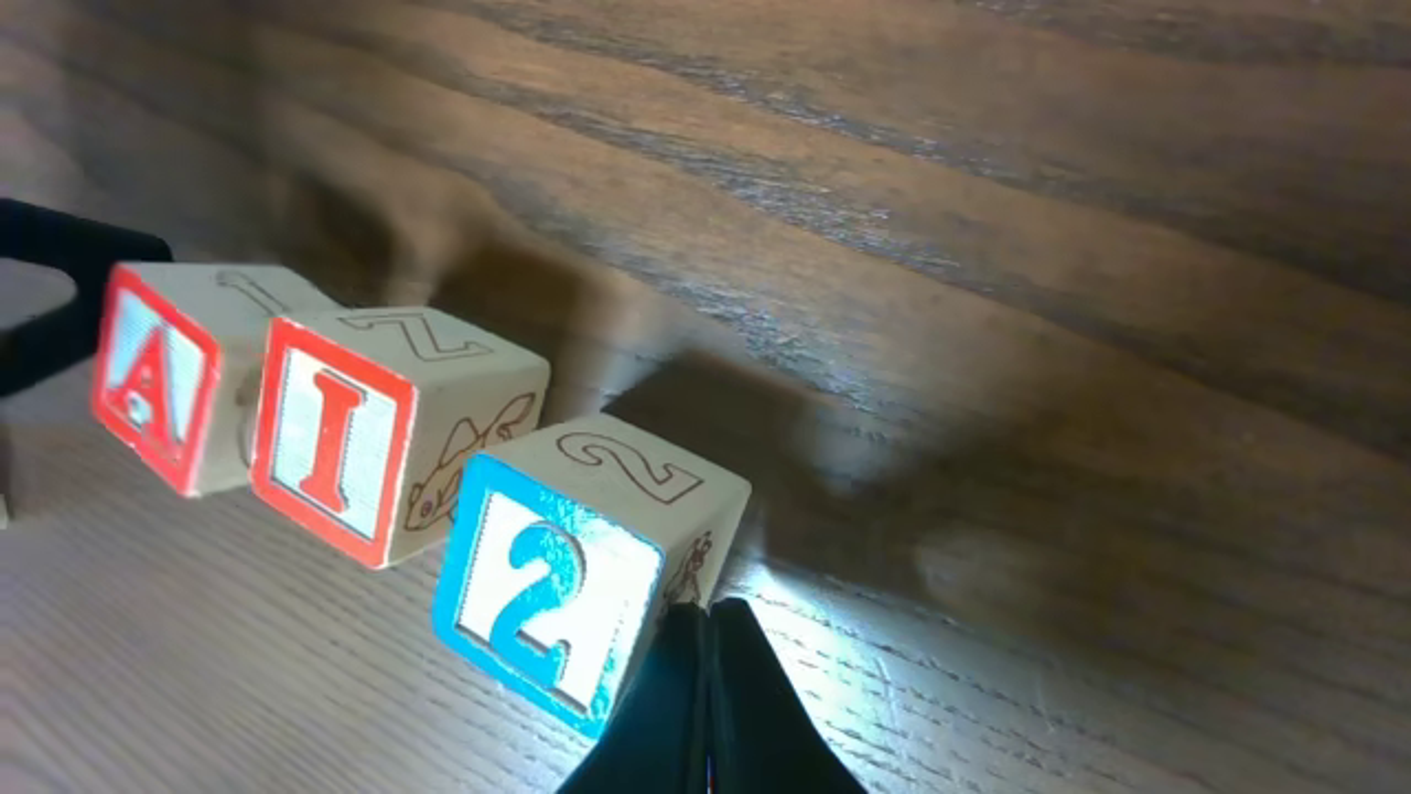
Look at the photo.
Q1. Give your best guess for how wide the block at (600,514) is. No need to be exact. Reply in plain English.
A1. Looks like 3 cm.

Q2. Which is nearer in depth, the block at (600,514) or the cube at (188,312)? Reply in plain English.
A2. Should be the block.

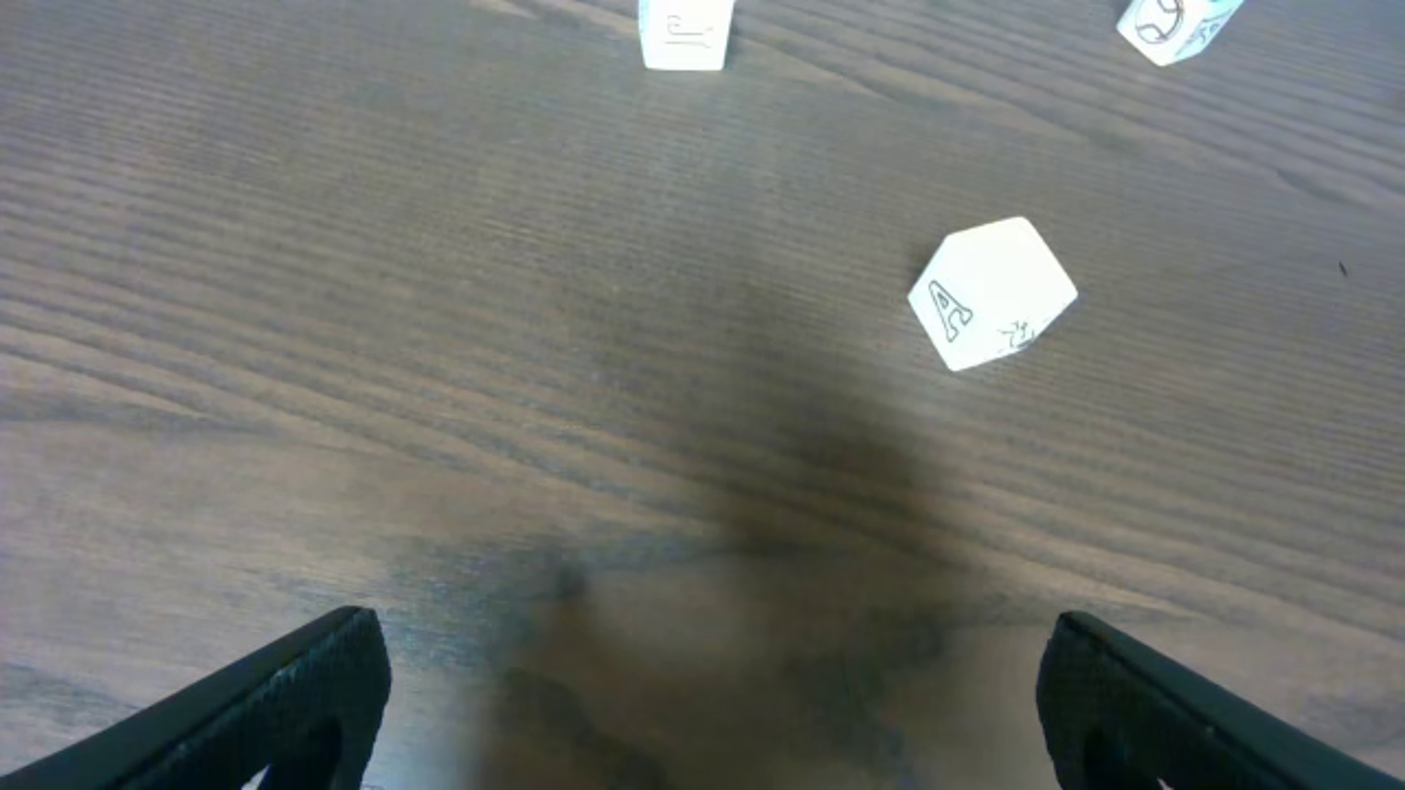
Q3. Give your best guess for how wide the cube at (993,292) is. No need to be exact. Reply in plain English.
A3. Looks like 4 cm.

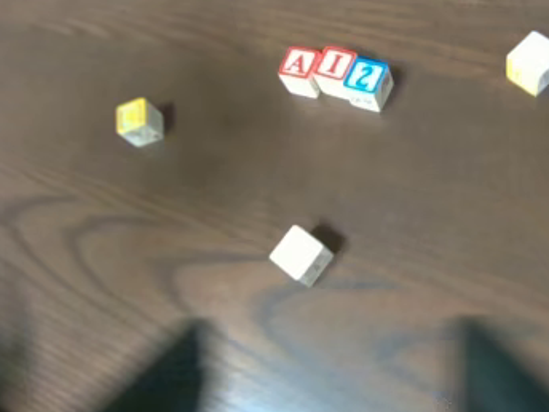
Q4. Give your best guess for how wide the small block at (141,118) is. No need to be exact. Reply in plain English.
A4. Looks like 4 cm.

